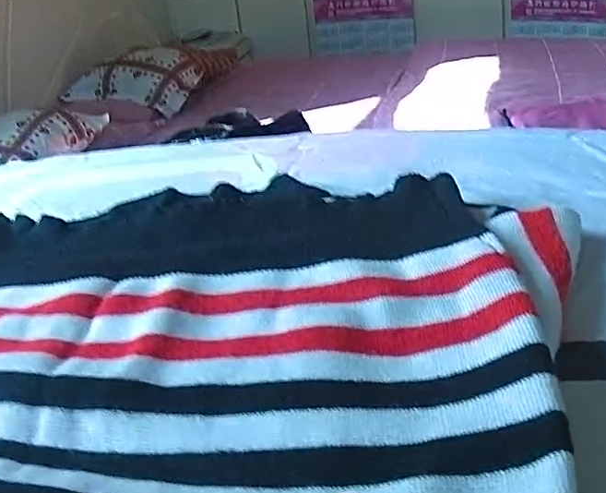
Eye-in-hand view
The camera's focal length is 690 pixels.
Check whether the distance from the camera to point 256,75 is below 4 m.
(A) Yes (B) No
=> (A) Yes
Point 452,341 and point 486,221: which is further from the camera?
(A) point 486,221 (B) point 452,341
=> (A) point 486,221
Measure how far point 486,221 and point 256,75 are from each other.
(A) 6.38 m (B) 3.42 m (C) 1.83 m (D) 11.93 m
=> (C) 1.83 m
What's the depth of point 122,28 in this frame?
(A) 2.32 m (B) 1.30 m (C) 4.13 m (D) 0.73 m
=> (A) 2.32 m
